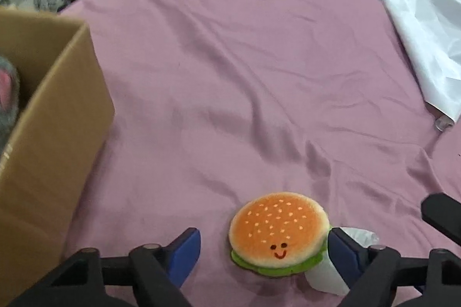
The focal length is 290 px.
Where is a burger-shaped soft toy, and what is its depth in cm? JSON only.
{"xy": [278, 235], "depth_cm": 15.0}
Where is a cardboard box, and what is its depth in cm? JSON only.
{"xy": [57, 138], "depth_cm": 10.0}
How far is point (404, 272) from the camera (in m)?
0.084
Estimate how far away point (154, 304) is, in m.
0.063
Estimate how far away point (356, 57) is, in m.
0.293
